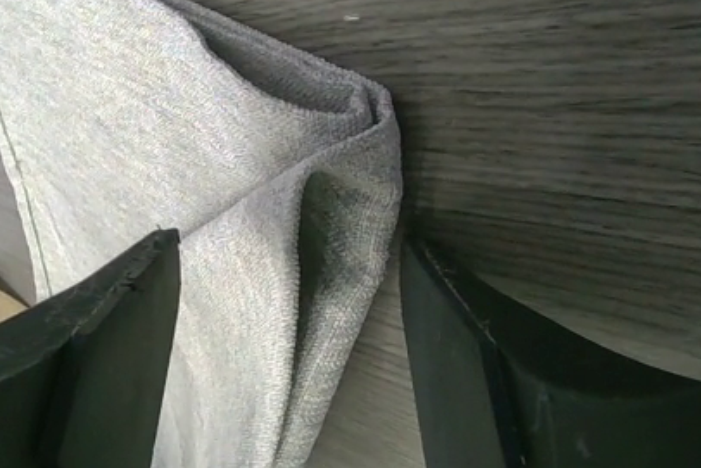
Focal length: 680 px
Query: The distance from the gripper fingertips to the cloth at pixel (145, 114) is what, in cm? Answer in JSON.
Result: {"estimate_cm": 7.7}
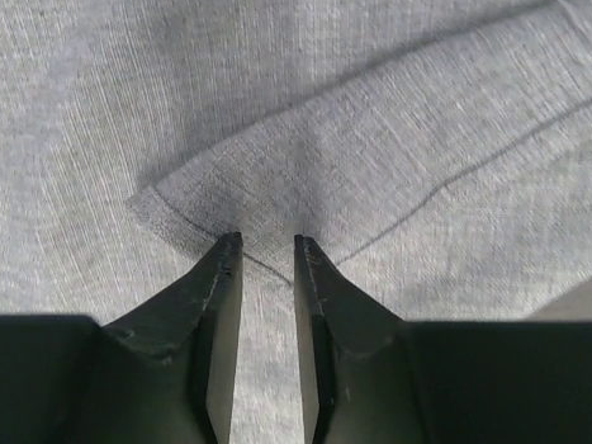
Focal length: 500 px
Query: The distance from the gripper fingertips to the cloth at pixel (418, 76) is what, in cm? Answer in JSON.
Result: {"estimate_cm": 6.6}
